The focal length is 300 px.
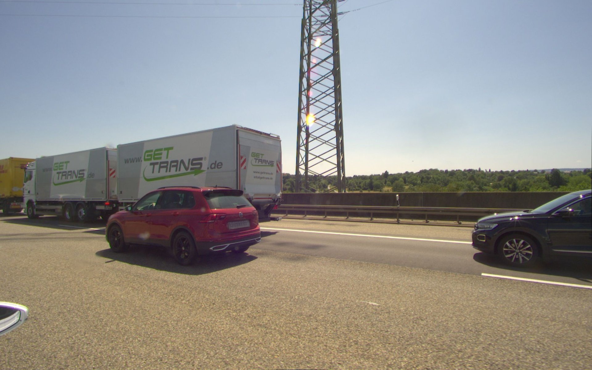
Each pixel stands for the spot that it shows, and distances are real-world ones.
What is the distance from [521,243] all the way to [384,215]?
10.3 metres

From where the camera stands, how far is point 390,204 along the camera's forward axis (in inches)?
634

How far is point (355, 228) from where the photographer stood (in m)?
13.1

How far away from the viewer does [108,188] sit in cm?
1455

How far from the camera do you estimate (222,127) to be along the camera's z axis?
10388mm

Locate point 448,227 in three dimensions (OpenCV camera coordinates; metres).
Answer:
(6.54, 1.52, 12.98)

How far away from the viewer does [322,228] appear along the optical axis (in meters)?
13.0

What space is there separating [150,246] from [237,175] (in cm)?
372

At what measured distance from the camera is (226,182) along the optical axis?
10.1 meters

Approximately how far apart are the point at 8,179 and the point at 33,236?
16091 millimetres

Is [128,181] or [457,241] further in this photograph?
[128,181]

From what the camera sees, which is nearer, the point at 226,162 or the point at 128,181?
the point at 226,162

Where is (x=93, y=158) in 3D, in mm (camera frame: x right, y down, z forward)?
(-10060, -1539, 15044)

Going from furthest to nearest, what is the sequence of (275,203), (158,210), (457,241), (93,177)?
1. (93,177)
2. (275,203)
3. (457,241)
4. (158,210)

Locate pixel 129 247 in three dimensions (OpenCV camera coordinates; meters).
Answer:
(-4.29, 1.40, 7.76)

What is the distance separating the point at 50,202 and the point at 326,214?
16.9 metres

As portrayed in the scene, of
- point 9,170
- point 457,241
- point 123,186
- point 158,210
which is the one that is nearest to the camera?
point 158,210

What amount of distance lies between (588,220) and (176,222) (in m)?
7.89

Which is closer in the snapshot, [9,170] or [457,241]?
[457,241]

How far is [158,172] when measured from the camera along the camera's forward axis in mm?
12226

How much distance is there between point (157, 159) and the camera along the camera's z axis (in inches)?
485

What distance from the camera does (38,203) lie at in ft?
61.9

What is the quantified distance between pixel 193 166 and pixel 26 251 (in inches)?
205
